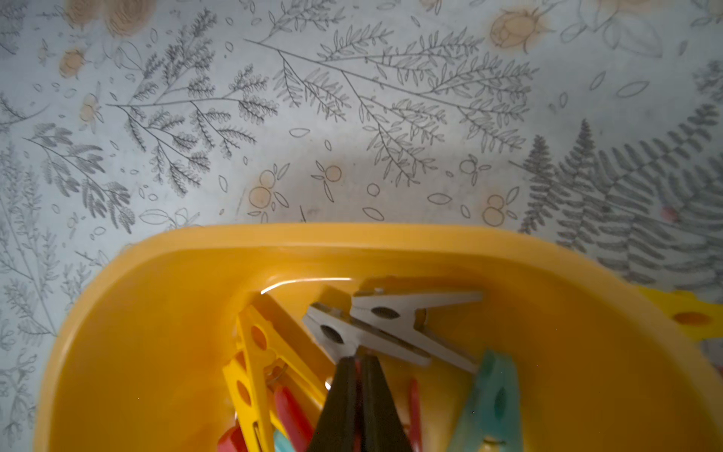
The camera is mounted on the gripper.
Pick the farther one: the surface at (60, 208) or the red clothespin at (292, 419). the surface at (60, 208)
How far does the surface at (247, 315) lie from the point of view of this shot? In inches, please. ~4.7 in
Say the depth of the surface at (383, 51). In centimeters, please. ~13.3 cm
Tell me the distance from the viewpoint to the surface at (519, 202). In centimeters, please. ~11.5 cm
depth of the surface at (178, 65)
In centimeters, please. ~15.9 cm
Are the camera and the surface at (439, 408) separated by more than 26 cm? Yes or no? no
